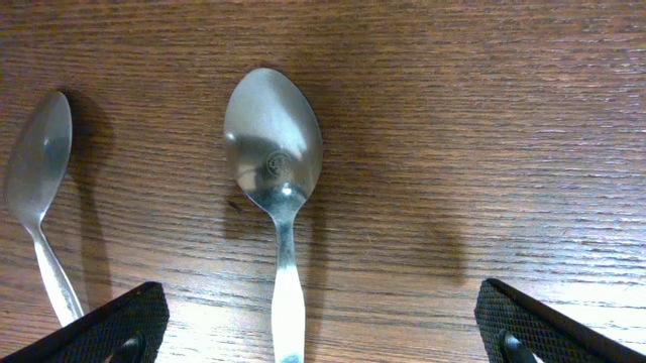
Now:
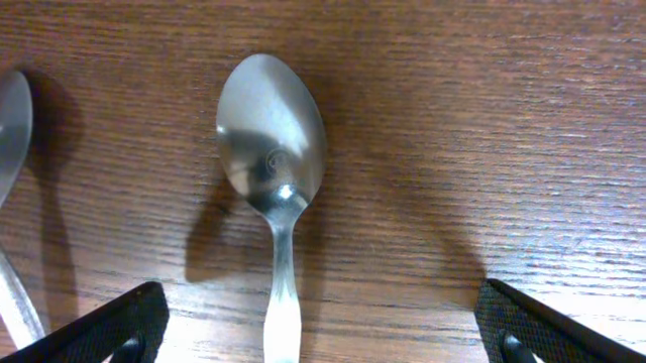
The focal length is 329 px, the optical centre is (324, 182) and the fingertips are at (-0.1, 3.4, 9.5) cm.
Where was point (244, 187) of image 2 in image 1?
[250, 186]
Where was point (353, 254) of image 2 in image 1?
[351, 245]
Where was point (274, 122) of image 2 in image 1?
[274, 128]
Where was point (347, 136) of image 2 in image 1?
[342, 138]
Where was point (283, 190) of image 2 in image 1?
[283, 188]
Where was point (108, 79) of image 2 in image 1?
[134, 95]
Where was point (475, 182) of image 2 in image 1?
[462, 176]
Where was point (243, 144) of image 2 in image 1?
[248, 149]
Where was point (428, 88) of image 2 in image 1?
[414, 92]
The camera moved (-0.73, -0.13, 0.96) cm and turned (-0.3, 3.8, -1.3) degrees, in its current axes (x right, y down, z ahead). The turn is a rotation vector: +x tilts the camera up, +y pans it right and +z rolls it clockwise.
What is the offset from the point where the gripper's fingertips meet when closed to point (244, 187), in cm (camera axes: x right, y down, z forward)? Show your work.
Same point in image 1: (250, 186)
Lens distortion: small
Without the rotation = (250, 186) rotated by (0.3, -3.8, 1.3) degrees = (227, 182)
Parallax in x = 227 - 244 = -17 px
Pixels from centre = 227 - 324 = -97 px
Depth = (focal length * move right - pixels from centre * move ahead) / parallax = (329 * (-0.73) - (-97) * 0.96) / (-17) = (-240.17 - (-93.12)) / (-17) = -147.05 / (-17) = 8.7 cm
Right of the camera = (x - centre x) * depth / focal length = (244 - 324) * 8.7 / 329 = -2.1 cm
Down from the camera = (y - centre y) * depth / focal length = (187 - 182) * 8.7 / 329 = 0.1 cm
Offset = (right, down, depth) - fingertips = (-2.1, 0.1, 8.7) - (-0.1, 3.4, 9.5) = (-2.0, -3.3, -0.8) cm
Would the fingertips close on that exact spot? no
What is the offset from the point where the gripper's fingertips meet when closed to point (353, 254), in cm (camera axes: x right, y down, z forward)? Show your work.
Same point in image 1: (351, 245)
Lens distortion: small
Without the rotation = (351, 245) rotated by (0.3, -3.8, 1.3) degrees = (328, 243)
Parallax in x = 328 - 353 = -25 px
Pixels from centre = 328 - 324 = 4 px
Depth = (focal length * move right - pixels from centre * move ahead) / parallax = (329 * (-0.73) - 4 * 0.96) / (-25) = (-240.17 - 3.84) / (-25) = -244.01 / (-25) = 9.8 cm
Right of the camera = (x - centre x) * depth / focal length = (353 - 324) * 9.8 / 329 = 0.9 cm
Down from the camera = (y - centre y) * depth / focal length = (254 - 182) * 9.8 / 329 = 2.1 cm
Offset = (right, down, depth) - fingertips = (0.9, 2.1, 9.8) - (-0.1, 3.4, 9.5) = (1.0, -1.3, 0.3) cm
Would the fingertips close on that exact spot? maybe
